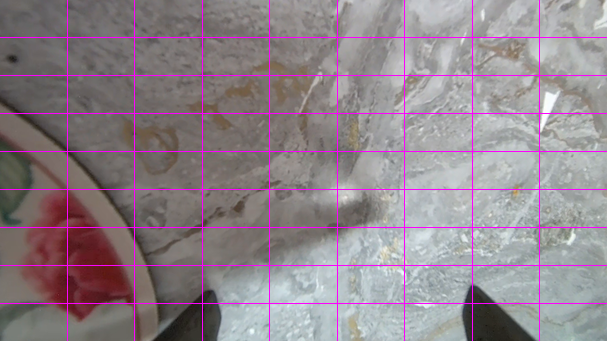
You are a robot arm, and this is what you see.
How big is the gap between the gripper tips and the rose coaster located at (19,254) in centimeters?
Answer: 9.4 cm, roughly.
